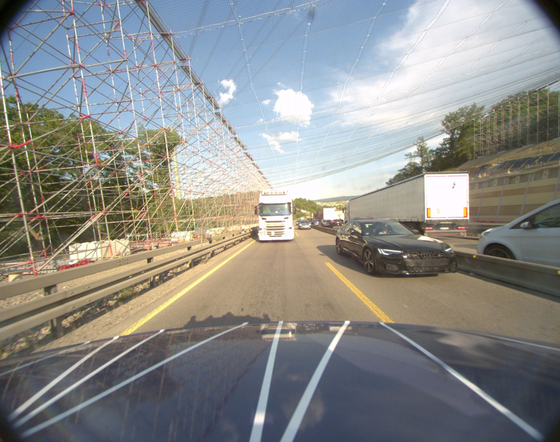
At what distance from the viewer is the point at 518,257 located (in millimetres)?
4617

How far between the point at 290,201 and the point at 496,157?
306 ft

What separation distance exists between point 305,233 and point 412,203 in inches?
438

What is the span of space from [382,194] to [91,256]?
1960cm

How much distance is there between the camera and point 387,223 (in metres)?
16.6

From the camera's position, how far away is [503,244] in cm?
496

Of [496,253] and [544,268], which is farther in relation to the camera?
[496,253]

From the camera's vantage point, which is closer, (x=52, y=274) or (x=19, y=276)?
(x=19, y=276)

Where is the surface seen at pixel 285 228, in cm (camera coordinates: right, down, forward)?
(35, 39, 1418)

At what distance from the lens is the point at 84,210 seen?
117 feet

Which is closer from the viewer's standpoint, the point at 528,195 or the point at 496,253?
the point at 496,253

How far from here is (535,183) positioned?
42723 mm

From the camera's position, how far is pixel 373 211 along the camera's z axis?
1861 cm

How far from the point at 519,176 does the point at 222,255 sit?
7044 centimetres

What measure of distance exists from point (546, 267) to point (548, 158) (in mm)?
76441

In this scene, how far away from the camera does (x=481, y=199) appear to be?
54.3 metres

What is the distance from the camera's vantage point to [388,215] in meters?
15.8

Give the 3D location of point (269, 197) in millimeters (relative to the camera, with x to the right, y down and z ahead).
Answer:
(-774, -1754, 13301)

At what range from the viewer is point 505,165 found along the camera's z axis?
5933cm

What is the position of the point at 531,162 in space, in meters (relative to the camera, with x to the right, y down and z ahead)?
(65.32, -15.73, 51.28)

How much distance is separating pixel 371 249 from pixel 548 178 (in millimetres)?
64072

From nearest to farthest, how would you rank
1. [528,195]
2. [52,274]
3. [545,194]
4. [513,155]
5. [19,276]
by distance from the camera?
[19,276], [52,274], [545,194], [528,195], [513,155]

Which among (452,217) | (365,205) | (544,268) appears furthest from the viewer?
(365,205)
